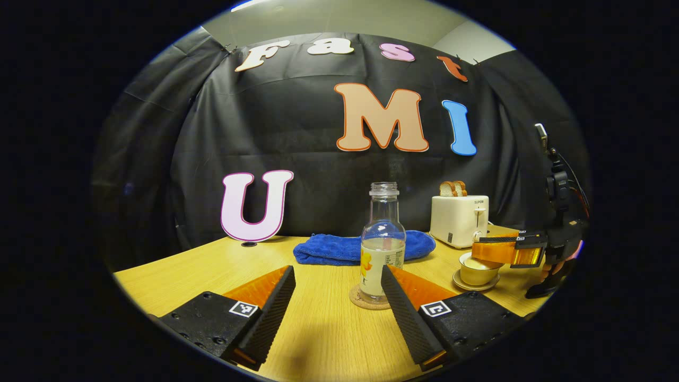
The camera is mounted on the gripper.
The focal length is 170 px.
The coaster at column 356, row 298 lies at a distance from point column 277, row 91 of about 0.83 m.
Point column 200, row 244 lies at a distance from point column 334, row 93 of about 0.91 m.
Point column 258, row 107 lies at a distance from point column 313, row 118 of about 0.27 m.
Point column 334, row 158 lies at a distance from point column 408, row 191 of about 0.31 m.
The distance from the camera to point column 334, row 158 is 0.60 m.
